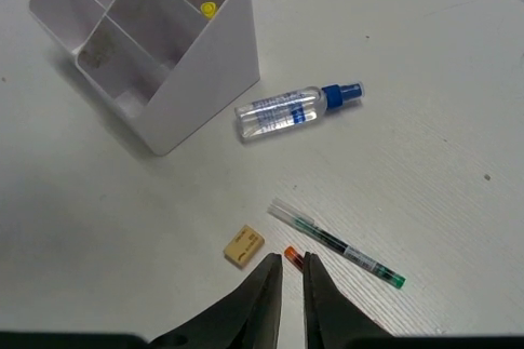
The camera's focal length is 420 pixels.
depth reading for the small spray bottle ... 418 mm
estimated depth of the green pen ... 398 mm
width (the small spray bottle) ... 34 mm
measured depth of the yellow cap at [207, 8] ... 343 mm
